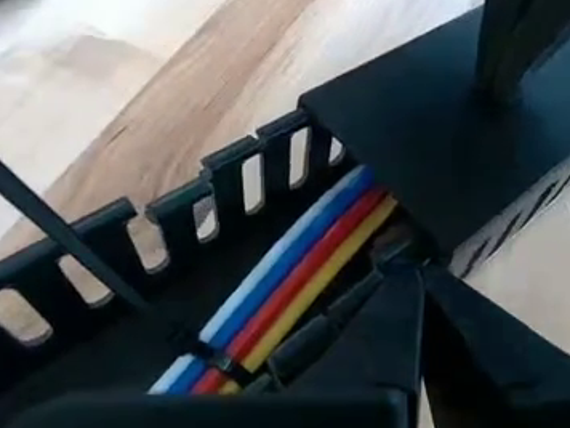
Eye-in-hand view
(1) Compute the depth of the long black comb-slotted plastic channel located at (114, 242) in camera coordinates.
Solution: 11.5cm
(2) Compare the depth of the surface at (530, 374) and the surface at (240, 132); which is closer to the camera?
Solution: the surface at (530, 374)
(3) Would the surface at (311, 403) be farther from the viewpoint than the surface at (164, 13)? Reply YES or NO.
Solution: NO
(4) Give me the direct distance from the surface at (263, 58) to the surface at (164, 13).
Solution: 4.1cm
